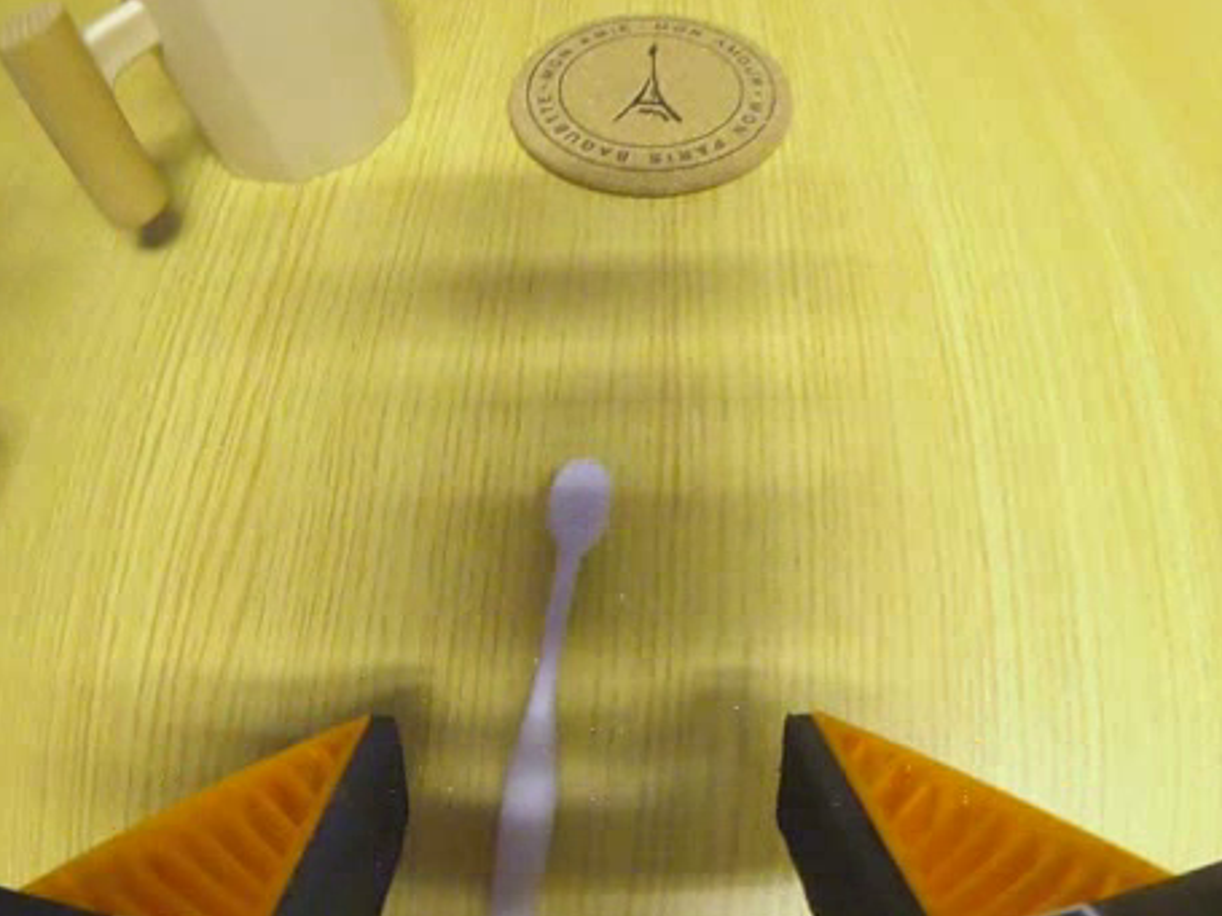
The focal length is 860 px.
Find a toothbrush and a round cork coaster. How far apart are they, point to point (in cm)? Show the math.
Toothbrush: pixel (576, 500), depth: about 19.9 cm
Round cork coaster: pixel (645, 98), depth: about 26.3 cm
Gap in the image plane: about 13.4 cm
Depth gap = 26.3 - 19.9 = 6.4 cm
Distance = sqrt(gap in the image plane^2 + depth gap^2) = sqrt(13.4^2 + 6.4^2) = 14.8 cm
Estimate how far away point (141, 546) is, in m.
0.204
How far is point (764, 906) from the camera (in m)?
0.144
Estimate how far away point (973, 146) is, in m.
0.245
